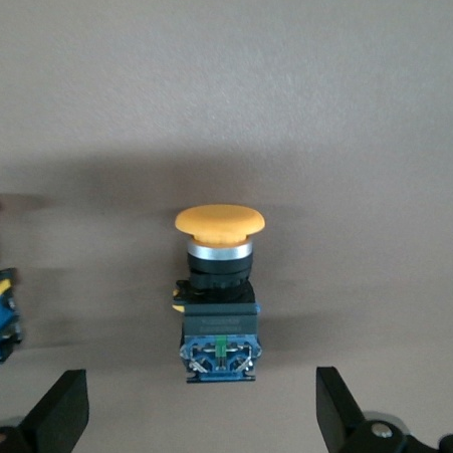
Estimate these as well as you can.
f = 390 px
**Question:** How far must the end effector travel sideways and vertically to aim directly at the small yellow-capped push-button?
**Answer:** Correction is 0.7 centimetres to the right and 6.2 centimetres up.

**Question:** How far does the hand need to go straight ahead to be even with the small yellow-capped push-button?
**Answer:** 0.7 centimetres in the pointing direction.

